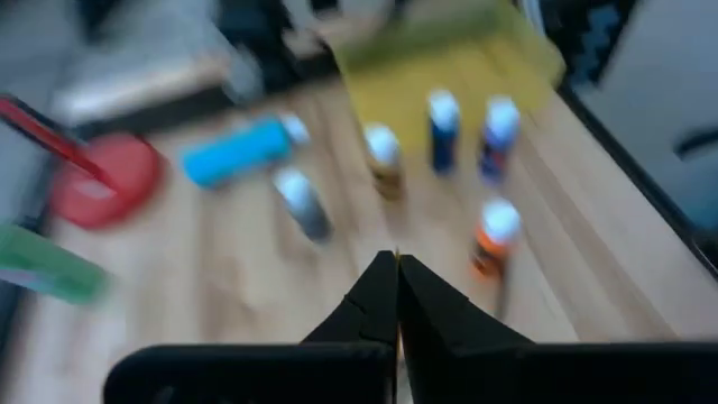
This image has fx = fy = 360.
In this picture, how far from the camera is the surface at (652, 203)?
38.2 cm
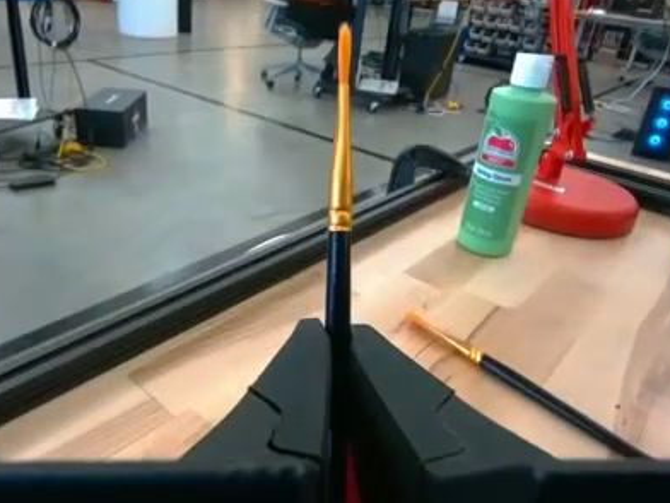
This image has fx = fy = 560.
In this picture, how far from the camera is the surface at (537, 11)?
556.7 cm
